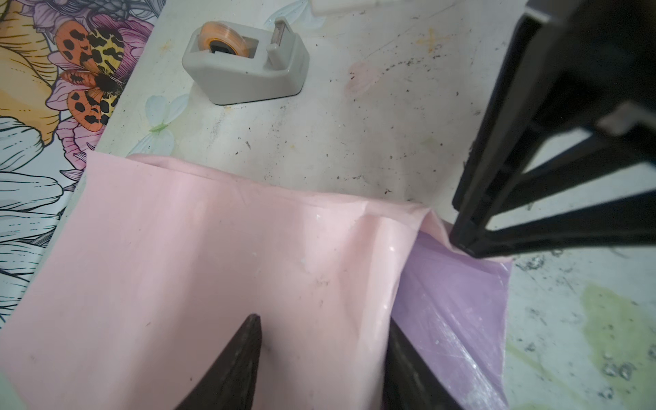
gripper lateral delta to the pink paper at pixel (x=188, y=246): left: 7.2 centimetres
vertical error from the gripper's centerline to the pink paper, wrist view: up: 0.7 centimetres
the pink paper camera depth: 12.8 centimetres
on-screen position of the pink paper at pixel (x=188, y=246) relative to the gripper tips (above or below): above
